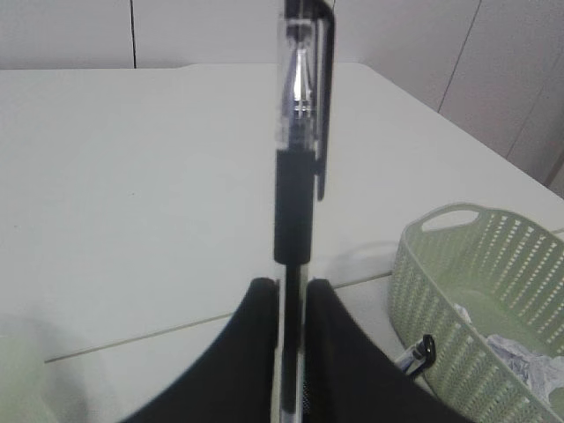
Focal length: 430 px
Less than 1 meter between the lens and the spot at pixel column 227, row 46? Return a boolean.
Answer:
True
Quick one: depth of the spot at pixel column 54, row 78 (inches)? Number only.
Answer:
28.1
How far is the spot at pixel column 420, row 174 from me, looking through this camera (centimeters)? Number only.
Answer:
63.1
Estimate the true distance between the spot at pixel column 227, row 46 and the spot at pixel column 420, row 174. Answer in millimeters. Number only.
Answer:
470
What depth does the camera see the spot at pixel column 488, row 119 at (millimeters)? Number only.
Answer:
1339
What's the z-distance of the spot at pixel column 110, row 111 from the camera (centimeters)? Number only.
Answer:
65.3
